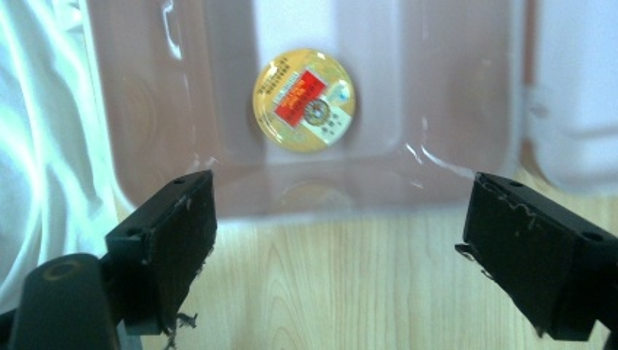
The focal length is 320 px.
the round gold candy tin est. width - 7.5 cm
